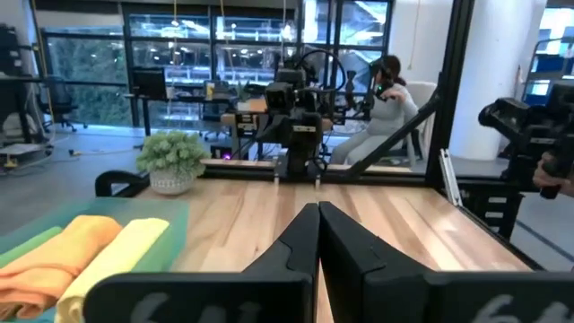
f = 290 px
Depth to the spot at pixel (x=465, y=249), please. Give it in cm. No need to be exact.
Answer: 48 centimeters
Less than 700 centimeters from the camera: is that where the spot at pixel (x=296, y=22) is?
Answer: Yes
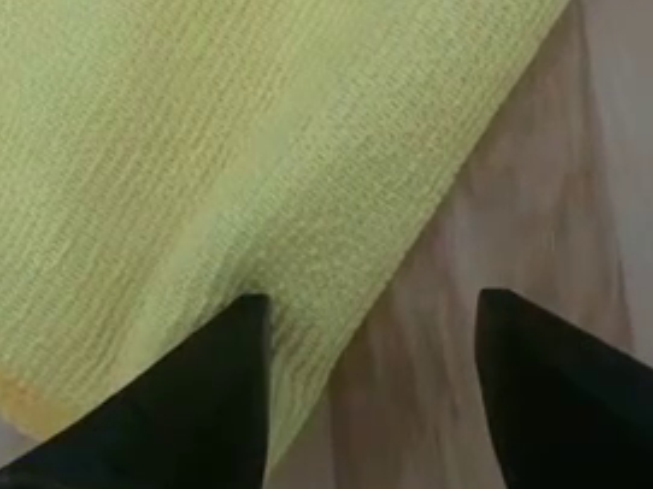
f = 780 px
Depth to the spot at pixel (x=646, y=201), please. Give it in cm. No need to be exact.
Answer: 12 centimeters
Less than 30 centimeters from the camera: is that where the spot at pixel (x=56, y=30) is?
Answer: Yes
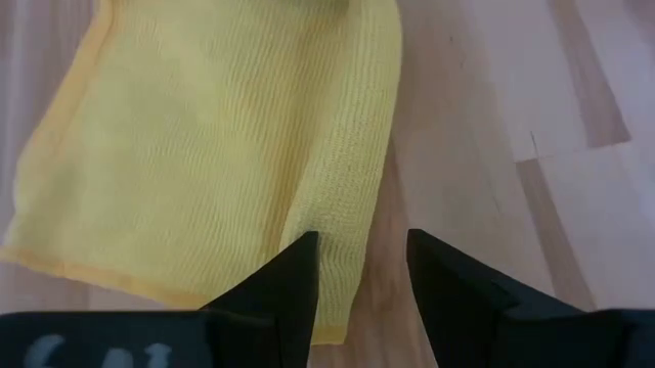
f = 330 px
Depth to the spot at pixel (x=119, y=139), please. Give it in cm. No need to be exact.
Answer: 14 centimeters
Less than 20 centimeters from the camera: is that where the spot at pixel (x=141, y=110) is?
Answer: Yes
